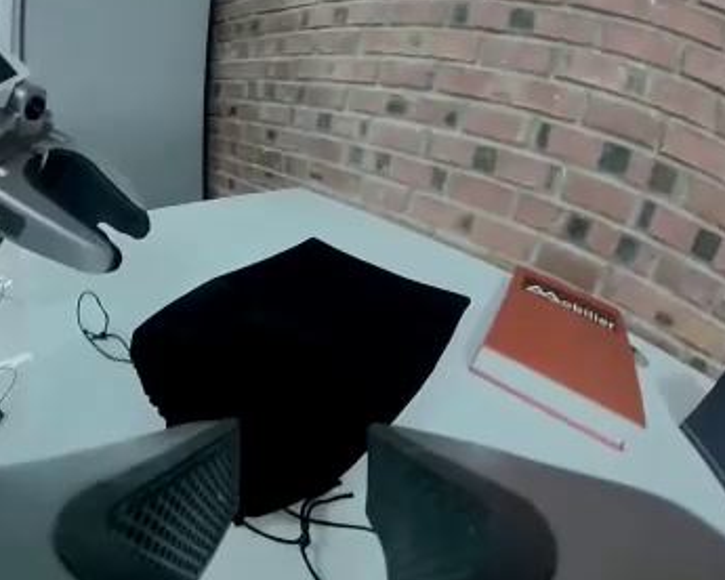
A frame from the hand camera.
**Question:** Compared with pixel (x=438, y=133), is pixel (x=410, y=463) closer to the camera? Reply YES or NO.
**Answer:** YES.

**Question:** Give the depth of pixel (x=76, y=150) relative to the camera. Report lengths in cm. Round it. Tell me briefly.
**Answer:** Along the camera's viewing axis, pixel (x=76, y=150) is 17 centimetres out.

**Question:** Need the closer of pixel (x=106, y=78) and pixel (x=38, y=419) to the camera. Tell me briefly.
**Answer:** Depth-wise, of pixel (x=106, y=78) and pixel (x=38, y=419), the nearer is pixel (x=38, y=419).

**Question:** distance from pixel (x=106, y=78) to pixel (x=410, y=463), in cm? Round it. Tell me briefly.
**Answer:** Taking depth into account, pixel (x=106, y=78) and pixel (x=410, y=463) are 92 centimetres apart.

